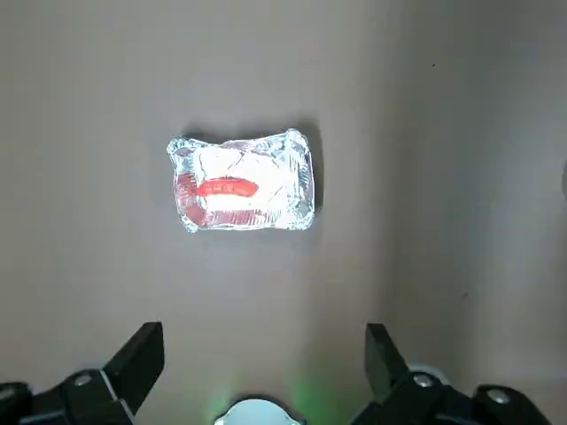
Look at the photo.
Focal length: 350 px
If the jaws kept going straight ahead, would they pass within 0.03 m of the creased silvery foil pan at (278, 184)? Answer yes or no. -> No.
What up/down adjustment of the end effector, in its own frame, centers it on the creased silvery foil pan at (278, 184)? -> 5.2 cm up.
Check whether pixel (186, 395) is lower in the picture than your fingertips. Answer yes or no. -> Yes.
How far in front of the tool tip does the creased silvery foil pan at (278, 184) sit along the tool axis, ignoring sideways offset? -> Roughly 42.6 cm.
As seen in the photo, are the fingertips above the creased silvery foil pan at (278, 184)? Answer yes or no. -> No.
